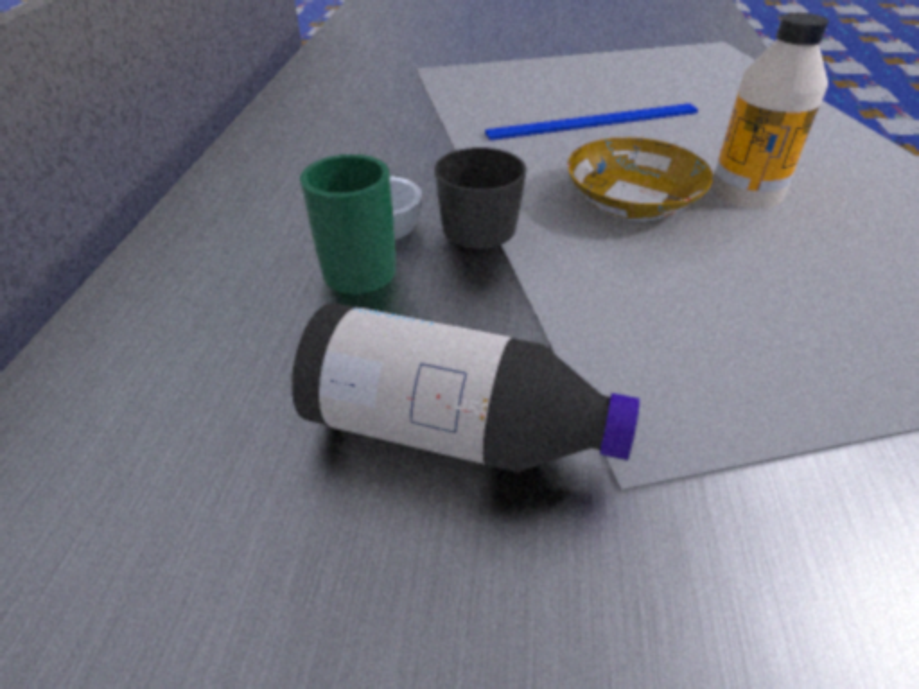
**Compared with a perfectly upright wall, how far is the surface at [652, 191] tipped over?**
90 degrees

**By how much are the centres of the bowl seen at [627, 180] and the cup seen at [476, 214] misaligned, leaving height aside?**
132 mm

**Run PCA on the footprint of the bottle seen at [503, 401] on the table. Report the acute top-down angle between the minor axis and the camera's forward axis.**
17 degrees

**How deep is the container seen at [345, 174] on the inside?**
67 mm

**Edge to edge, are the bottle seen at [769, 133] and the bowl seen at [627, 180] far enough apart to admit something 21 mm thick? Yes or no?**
No

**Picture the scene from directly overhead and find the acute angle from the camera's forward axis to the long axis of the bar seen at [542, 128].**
75 degrees

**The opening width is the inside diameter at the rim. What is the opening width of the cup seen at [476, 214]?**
62 mm

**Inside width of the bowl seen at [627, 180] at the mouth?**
108 mm

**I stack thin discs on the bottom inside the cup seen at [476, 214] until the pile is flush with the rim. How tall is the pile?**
45 mm

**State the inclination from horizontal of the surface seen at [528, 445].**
80 degrees

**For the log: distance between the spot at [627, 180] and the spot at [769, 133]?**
108 mm

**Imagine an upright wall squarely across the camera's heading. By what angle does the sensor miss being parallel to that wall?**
43 degrees

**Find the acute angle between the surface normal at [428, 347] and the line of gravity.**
8 degrees

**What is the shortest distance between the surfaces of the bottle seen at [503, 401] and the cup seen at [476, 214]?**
132 mm

